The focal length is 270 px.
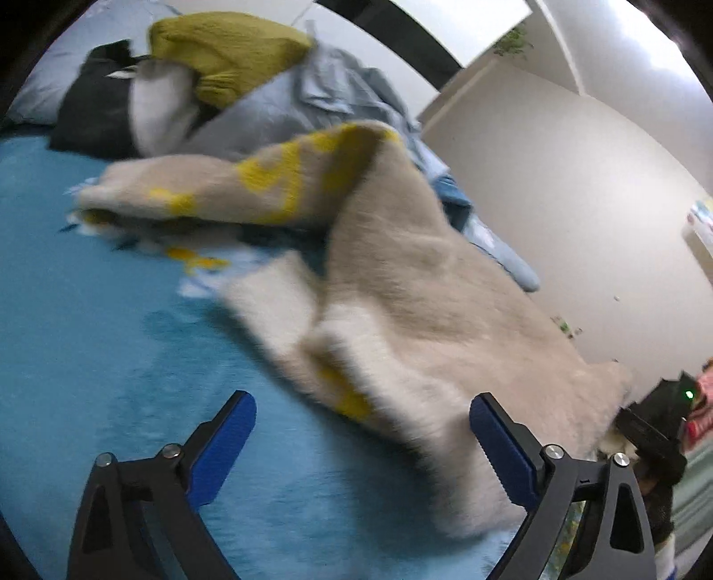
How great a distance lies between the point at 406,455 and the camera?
130mm

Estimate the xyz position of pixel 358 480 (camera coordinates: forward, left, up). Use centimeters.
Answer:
(10.7, 0.1, -7.5)

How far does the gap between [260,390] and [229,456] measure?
0.041 m

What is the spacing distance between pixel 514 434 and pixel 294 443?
8.8 centimetres

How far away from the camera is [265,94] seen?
14.6cm

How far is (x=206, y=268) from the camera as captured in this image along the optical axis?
143mm

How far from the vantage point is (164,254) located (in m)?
0.128

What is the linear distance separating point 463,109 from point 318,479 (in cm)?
328.3

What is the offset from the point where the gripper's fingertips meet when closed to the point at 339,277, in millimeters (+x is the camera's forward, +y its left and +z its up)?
(41, 12, 58)

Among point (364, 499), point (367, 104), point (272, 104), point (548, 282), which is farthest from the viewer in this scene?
point (548, 282)

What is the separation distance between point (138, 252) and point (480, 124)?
9.802ft

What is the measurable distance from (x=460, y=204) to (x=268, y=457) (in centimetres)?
32.3

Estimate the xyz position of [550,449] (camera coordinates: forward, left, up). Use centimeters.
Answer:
(6.3, -6.0, -4.2)

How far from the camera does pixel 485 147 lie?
203.0 centimetres

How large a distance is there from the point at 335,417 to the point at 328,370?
0.078 ft

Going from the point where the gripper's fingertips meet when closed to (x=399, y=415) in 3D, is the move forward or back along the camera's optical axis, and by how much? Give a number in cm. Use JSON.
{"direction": "back", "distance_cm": 2.5}

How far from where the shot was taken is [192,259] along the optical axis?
141 mm

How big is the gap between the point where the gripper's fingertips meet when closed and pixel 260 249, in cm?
11.7

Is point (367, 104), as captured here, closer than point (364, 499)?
No

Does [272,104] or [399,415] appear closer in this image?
[399,415]

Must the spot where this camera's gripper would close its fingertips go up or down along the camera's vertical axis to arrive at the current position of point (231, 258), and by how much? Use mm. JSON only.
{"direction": "up", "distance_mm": 70}

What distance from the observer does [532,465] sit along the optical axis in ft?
0.196

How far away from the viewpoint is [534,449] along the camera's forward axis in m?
0.066

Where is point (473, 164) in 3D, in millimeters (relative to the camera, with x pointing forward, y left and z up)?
(2133, -1054, 1386)

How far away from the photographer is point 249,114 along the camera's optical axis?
153mm

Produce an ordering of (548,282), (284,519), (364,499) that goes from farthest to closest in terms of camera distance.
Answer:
(548,282) → (364,499) → (284,519)

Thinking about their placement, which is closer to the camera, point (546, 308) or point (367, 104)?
point (367, 104)
